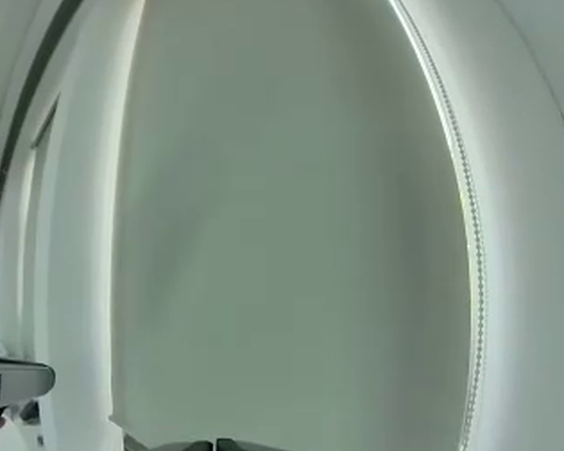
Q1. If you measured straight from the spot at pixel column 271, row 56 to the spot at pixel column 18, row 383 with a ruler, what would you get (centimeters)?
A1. ~59.3 cm.

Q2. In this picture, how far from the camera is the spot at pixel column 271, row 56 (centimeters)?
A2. ~49.4 cm.

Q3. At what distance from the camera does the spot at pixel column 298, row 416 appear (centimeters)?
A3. ~31.0 cm.

